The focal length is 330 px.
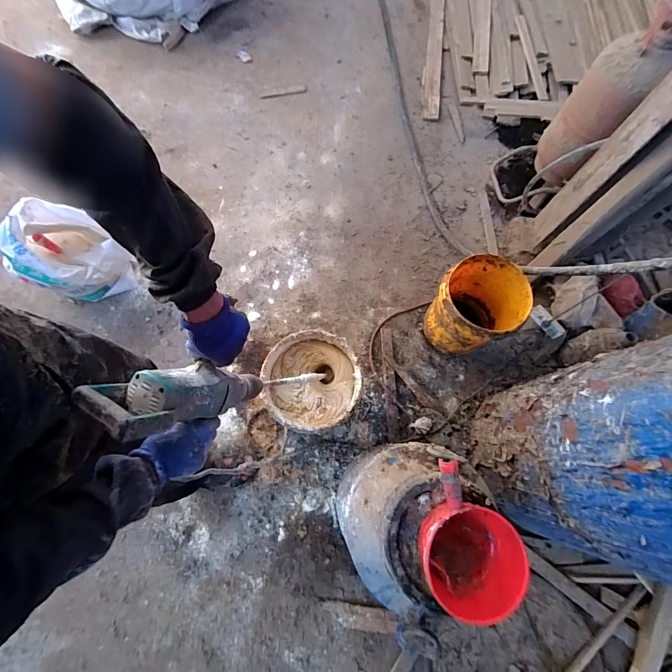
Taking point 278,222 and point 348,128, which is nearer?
point 278,222

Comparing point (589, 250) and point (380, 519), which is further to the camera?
point (589, 250)

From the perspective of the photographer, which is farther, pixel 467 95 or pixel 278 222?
pixel 467 95

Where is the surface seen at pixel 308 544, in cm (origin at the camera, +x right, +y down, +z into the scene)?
(-9.7, 73.1, 114.6)

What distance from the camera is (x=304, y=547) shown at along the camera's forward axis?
1.145 metres

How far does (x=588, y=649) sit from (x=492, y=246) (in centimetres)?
152.4

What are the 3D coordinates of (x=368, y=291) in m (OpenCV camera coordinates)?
(0.149, -0.203, 1.490)

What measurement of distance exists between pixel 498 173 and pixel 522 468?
1457 mm

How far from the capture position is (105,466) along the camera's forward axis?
0.445 metres

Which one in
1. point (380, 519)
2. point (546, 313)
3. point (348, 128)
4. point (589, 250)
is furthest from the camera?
point (348, 128)

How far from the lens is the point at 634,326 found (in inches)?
48.77

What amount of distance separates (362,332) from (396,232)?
54.0 cm

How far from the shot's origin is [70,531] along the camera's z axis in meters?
0.376

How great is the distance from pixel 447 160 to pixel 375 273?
2.578 feet

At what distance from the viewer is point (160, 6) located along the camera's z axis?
1.881 meters

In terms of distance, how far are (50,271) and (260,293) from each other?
2.331 ft

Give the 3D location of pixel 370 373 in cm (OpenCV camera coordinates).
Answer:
(14.3, 15.4, 135.9)

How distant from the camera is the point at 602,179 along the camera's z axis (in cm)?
114.7

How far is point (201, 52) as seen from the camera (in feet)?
6.332

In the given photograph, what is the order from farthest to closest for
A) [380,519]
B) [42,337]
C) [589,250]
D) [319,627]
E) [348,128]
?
[348,128], [589,250], [319,627], [380,519], [42,337]

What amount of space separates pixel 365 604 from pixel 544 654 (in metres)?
0.591

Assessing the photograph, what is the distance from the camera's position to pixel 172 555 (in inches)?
43.39

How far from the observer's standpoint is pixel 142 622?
41.10 inches
